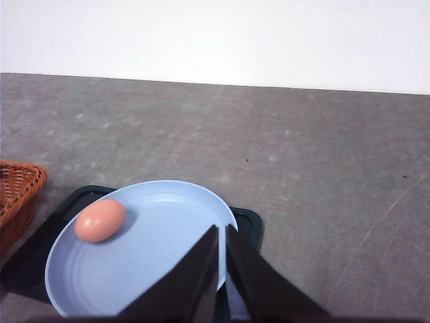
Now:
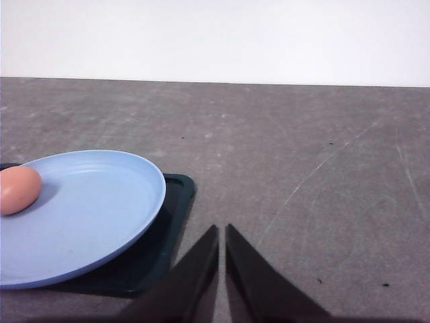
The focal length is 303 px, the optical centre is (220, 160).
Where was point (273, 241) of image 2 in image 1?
[343, 300]
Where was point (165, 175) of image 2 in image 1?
[234, 210]
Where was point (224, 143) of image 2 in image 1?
[289, 170]
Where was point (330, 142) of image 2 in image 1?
[404, 175]
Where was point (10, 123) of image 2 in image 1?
[88, 134]
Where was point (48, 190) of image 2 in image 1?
[128, 219]
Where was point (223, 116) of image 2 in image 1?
[287, 133]
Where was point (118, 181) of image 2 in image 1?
[191, 214]
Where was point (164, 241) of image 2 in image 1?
hidden
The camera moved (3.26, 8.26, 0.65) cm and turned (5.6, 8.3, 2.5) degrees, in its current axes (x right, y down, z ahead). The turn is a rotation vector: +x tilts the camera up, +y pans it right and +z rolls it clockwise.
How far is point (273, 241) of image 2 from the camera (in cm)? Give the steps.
Same point in image 1: (343, 300)
Lens distortion: small
Corrected for the turn = (343, 300) rotated by (-5.6, -8.3, -2.5) degrees = (306, 325)
Parallax in y = 325 - 241 = 84 px
Pixels from centre = 325 - 160 = 165 px
Depth = (focal length * move down - pixels from centre * move ahead) / parallax = (303 * 8.26 - 165 * 0.65) / 84 = (2502.78 - 107.25) / 84 = 2395.53 / 84 = 28.5 cm
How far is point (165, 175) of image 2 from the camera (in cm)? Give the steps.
Same point in image 1: (234, 210)
Lens distortion: small
Corrected for the turn = (234, 210) rotated by (-5.6, -8.3, -2.5) degrees = (193, 242)
Parallax in y = 242 - 175 = 67 px
Pixels from centre = 242 - 160 = 82 px
Depth = (focal length * move down - pixels from centre * move ahead) / parallax = (303 * 8.26 - 82 * 0.65) / 67 = (2502.78 - 53.3) / 67 = 2449.48 / 67 = 36.6 cm
